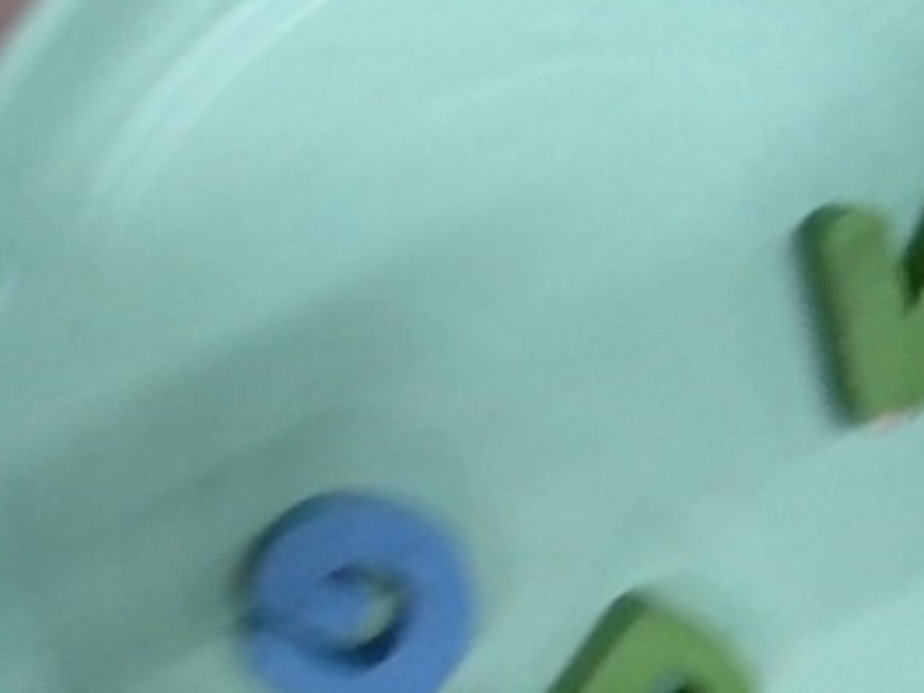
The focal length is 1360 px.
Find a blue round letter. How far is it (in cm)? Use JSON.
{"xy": [358, 610], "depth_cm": 18.6}
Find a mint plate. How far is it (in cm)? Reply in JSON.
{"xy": [635, 400], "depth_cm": 18.5}
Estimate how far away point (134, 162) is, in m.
0.17
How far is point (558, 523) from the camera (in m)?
0.19
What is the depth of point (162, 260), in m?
0.18
